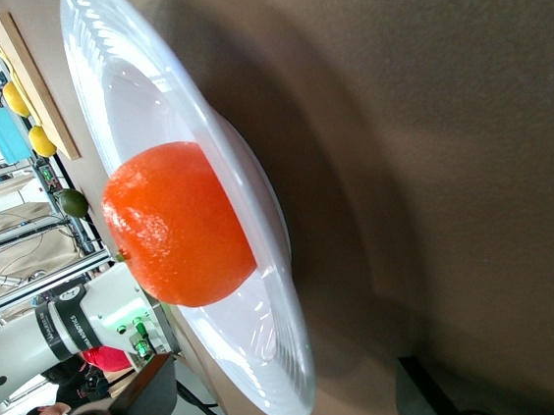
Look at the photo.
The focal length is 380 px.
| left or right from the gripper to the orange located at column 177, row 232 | Left |
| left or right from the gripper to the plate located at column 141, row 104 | Left |
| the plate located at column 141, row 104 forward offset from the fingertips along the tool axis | 4.6 cm |
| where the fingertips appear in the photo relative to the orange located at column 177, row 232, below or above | Below |
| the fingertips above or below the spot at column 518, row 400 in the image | Above |
